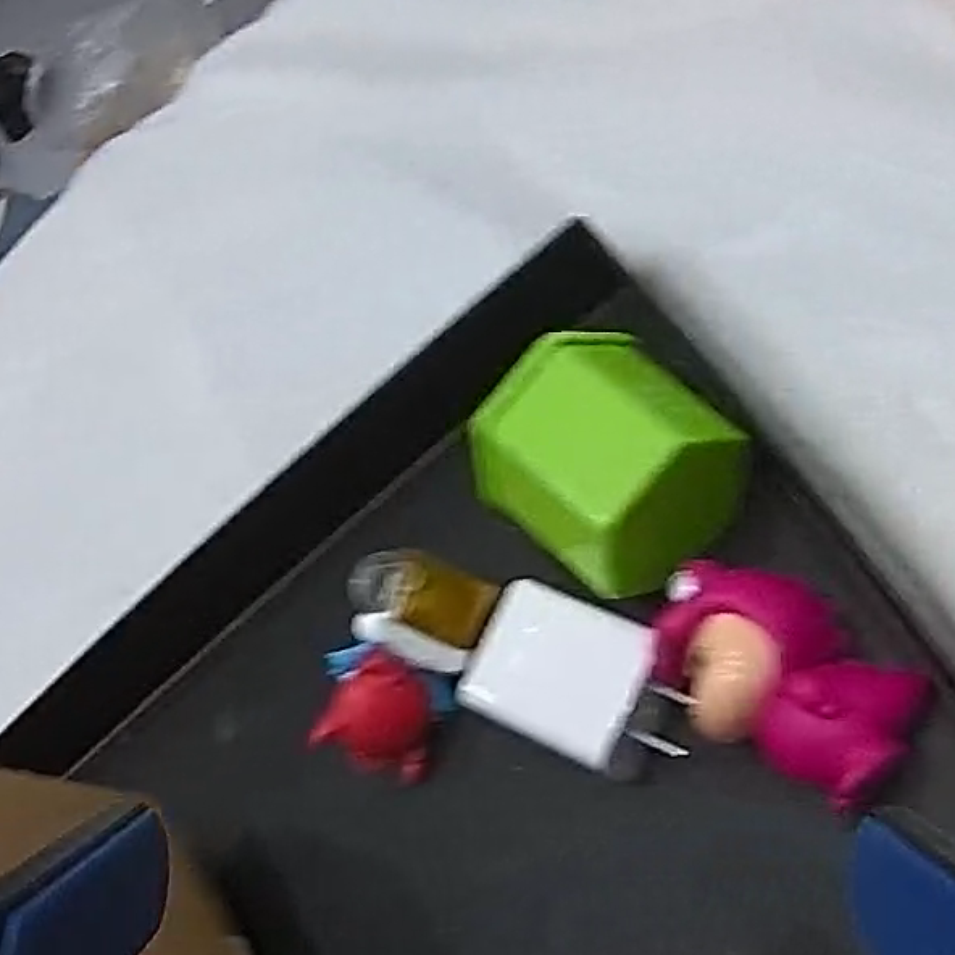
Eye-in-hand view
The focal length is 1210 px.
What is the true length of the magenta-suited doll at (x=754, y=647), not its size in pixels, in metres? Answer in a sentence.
The estimate for the length of the magenta-suited doll at (x=754, y=647) is 0.058 metres.
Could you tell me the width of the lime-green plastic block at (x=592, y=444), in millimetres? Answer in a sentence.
From the image, the width of the lime-green plastic block at (x=592, y=444) is estimated at 62 millimetres.
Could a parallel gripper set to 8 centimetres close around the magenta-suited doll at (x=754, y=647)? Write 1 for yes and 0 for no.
1
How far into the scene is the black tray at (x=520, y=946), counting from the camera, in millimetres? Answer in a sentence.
The range from the camera to the black tray at (x=520, y=946) is 274 millimetres.
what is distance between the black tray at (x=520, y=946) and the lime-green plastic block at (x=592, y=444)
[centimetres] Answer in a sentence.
The distance from the black tray at (x=520, y=946) to the lime-green plastic block at (x=592, y=444) is 11.9 centimetres.
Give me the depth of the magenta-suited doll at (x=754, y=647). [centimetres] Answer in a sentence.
The estimated depth of the magenta-suited doll at (x=754, y=647) from the camera is 24.3 centimetres.
